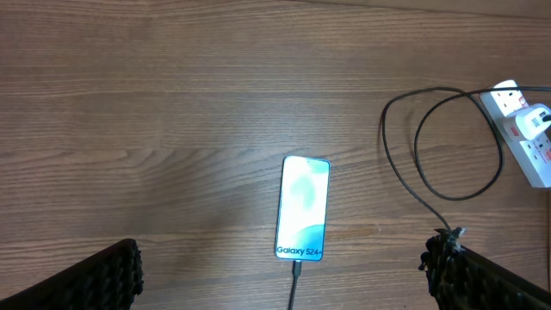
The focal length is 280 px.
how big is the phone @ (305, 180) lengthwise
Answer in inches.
Around 6.3 inches.
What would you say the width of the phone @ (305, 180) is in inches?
Around 2.9 inches.
